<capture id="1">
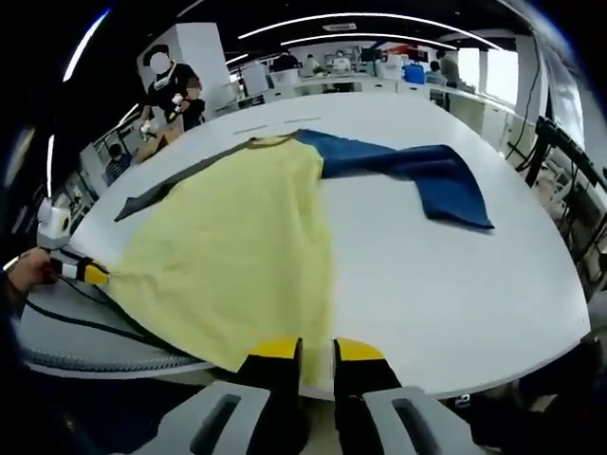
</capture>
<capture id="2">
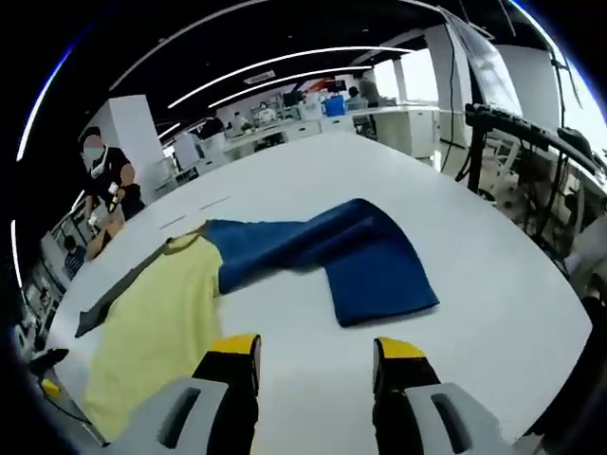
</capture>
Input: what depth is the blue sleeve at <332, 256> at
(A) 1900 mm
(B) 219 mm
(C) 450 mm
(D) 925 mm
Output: B
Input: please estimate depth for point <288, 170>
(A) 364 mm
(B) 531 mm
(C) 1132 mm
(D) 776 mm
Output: B
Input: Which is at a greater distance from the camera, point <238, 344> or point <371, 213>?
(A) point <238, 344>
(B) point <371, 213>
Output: B
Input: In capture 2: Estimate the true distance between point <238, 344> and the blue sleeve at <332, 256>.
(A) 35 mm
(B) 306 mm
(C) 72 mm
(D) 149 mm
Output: D
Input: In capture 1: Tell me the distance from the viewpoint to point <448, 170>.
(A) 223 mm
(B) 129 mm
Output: A
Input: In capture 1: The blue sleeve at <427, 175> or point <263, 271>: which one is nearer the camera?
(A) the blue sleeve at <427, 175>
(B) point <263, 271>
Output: B
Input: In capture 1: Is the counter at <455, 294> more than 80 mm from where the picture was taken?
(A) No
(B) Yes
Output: B
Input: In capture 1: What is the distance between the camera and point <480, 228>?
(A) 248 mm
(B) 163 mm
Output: B
